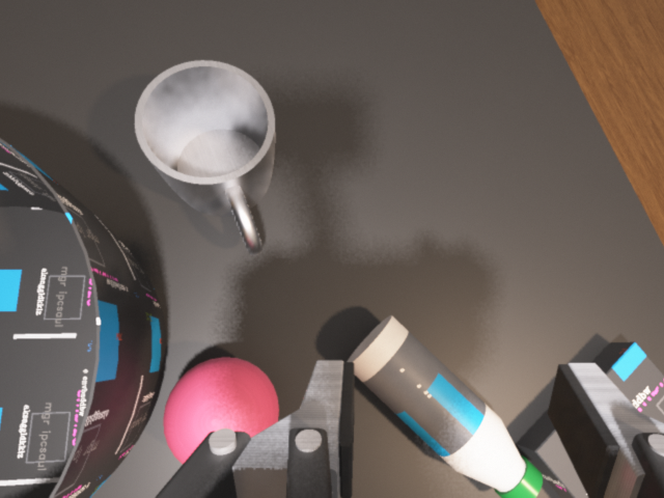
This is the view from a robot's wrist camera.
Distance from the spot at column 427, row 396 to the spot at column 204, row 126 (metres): 0.246
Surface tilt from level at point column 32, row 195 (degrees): 84
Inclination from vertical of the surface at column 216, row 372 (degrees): 40
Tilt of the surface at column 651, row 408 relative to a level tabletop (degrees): 0
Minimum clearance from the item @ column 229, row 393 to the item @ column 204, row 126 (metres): 0.064
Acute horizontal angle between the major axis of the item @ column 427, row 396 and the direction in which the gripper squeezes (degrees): 42
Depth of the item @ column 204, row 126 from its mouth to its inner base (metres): 0.074
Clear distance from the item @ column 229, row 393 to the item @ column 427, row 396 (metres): 0.048
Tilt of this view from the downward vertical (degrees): 14
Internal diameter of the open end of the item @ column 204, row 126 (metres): 0.071
